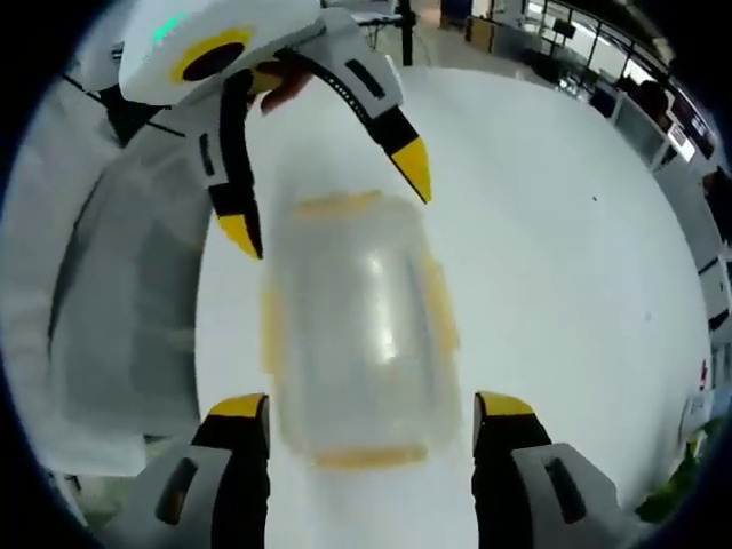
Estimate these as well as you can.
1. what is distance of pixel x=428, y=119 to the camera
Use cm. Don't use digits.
thirty-two centimetres
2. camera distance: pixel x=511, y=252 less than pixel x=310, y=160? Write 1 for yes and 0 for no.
1
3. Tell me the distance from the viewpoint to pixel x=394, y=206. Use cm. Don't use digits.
twenty-five centimetres
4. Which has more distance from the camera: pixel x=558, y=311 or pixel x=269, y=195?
pixel x=269, y=195
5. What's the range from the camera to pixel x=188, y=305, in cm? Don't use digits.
twenty-five centimetres
